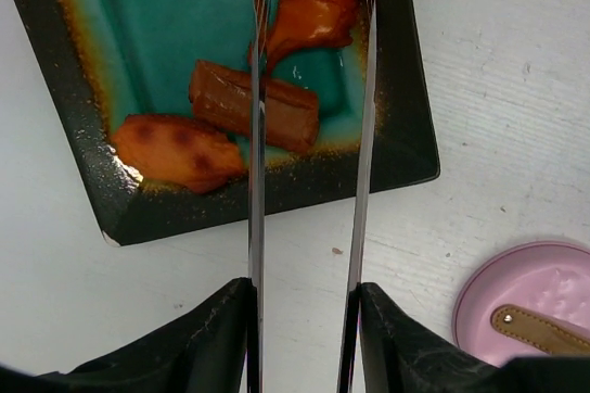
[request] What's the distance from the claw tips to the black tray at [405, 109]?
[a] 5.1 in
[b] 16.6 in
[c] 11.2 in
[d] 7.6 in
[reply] a
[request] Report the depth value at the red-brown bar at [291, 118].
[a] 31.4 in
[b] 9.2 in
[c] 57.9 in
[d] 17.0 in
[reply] b
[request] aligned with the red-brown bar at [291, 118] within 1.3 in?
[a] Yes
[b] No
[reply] a
